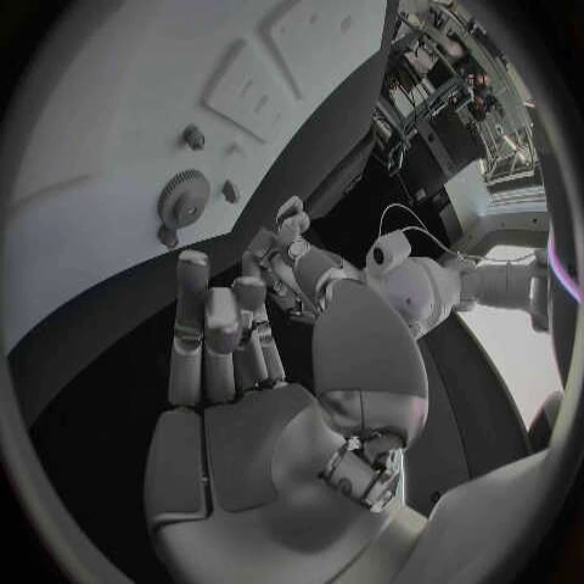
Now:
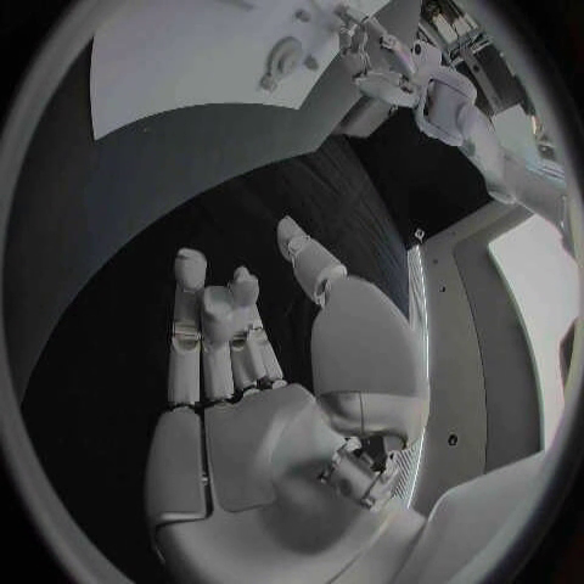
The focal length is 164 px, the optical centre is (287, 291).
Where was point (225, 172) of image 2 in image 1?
[149, 310]
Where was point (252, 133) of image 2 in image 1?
[172, 272]
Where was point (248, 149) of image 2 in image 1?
[173, 284]
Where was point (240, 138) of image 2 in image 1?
[156, 282]
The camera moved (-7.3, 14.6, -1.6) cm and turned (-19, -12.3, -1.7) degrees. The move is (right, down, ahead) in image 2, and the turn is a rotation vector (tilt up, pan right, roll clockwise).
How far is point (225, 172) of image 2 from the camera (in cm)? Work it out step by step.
In image 1: (149, 310)
Lens distortion: too large to triangulate
Estimated depth ≈ 32.3 cm
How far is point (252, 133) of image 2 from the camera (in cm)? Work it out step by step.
In image 1: (172, 272)
Lens distortion: too large to triangulate
Estimated depth ≈ 27.8 cm
